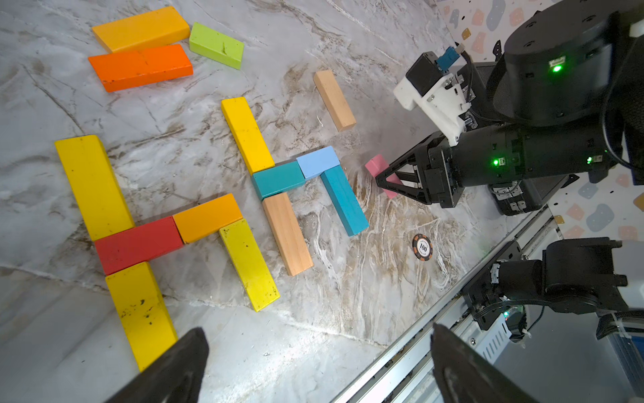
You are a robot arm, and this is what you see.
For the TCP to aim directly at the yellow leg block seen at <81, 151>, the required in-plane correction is 0.212 m left and 0.040 m up.
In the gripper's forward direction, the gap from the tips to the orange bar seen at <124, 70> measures 0.209 m.
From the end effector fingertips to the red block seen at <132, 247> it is 0.197 m.
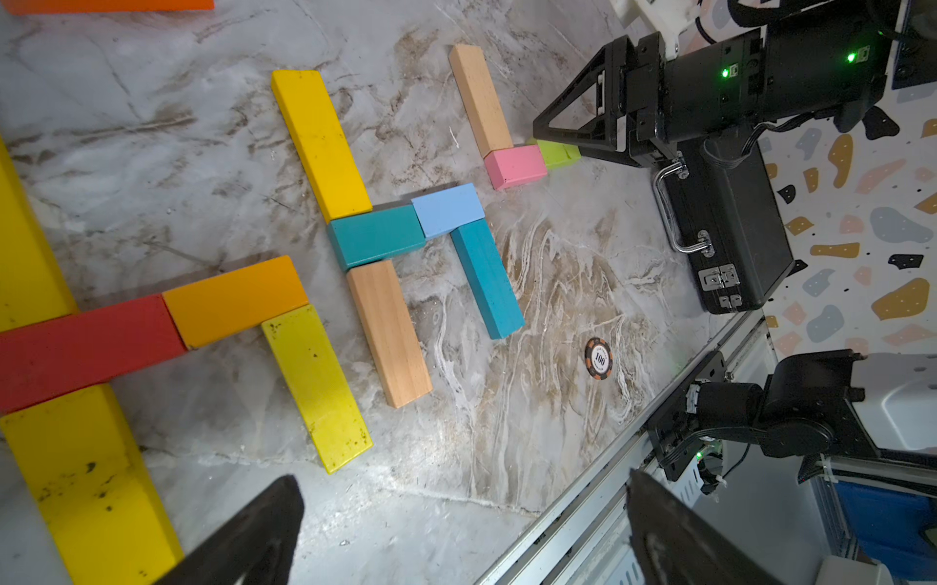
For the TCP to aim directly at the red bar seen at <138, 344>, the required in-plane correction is 0.151 m left and 0.004 m up.
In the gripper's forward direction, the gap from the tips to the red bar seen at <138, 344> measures 0.066 m.
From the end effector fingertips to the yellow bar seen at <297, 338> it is 0.136 m.
